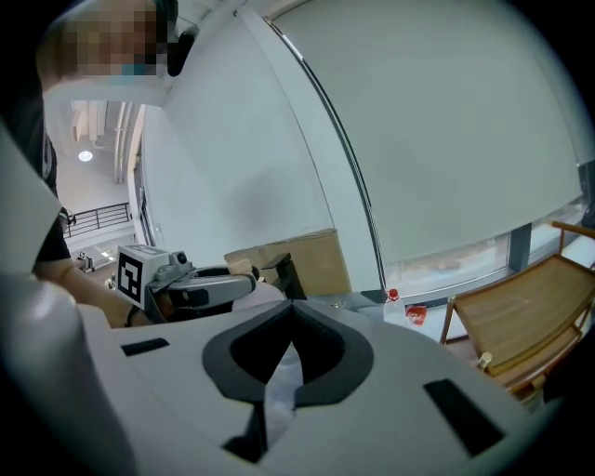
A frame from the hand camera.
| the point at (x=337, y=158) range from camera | 35.2 cm |
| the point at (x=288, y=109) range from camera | 38.7 cm |
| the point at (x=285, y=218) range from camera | 49.6 cm |
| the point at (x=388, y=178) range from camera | 46.7 cm |
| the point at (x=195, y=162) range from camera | 68.0 cm |
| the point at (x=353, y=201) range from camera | 36.5 cm |
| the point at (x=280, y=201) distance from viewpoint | 49.1 cm |
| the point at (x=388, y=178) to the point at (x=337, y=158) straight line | 26.6 cm |
